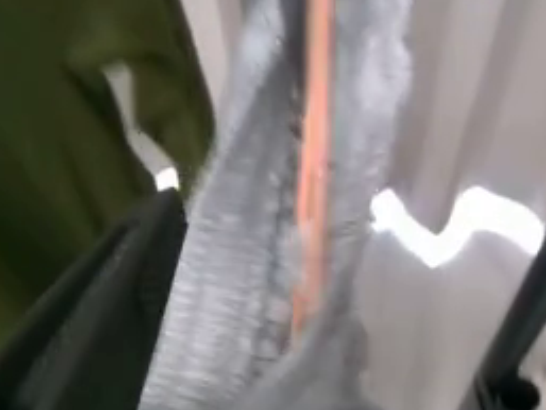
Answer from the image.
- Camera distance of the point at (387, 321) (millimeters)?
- approximately 1258 millimeters
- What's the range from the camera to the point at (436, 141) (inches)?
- approximately 45.5 inches
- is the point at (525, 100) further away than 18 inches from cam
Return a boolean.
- true
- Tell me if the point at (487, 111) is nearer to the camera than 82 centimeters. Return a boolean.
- false
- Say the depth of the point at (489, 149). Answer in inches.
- approximately 47.0 inches
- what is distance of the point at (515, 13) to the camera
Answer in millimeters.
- approximately 930 millimeters
